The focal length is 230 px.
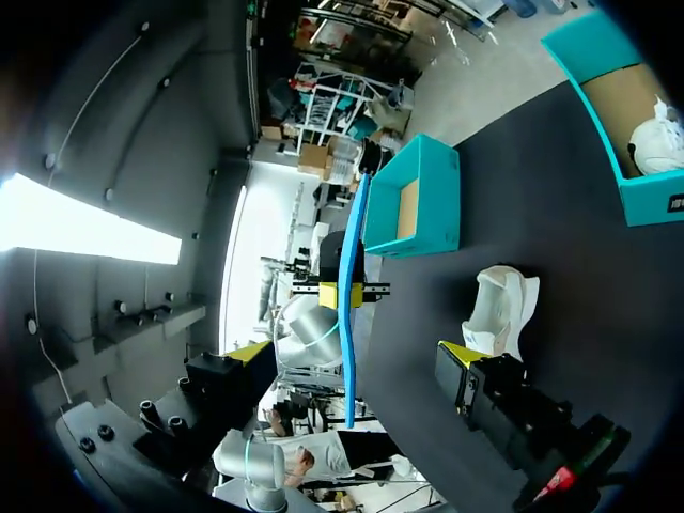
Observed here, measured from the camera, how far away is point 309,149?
2581 mm

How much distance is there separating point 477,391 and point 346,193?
375.6 centimetres

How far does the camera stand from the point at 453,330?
49.8 cm

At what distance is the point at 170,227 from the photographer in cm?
283.9

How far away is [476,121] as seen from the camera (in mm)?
1417

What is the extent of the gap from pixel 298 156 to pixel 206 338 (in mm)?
4740

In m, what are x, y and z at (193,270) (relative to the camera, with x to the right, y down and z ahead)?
(-3.661, 0.172, 4.080)

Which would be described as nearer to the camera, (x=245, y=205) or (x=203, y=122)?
(x=203, y=122)

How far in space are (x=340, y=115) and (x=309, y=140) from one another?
1.29 m

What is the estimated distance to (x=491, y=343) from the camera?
0.27 m

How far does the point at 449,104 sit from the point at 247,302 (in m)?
4.97

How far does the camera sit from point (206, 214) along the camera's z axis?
4188 mm

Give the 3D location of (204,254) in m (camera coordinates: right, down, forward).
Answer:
(-3.399, -0.186, 4.182)

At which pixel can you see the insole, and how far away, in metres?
(344, 304), 0.191 metres

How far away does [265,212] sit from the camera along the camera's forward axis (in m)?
4.61

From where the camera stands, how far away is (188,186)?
3164 mm

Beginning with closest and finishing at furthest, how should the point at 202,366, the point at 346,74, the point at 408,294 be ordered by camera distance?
the point at 202,366 < the point at 408,294 < the point at 346,74

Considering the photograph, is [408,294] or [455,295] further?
[408,294]
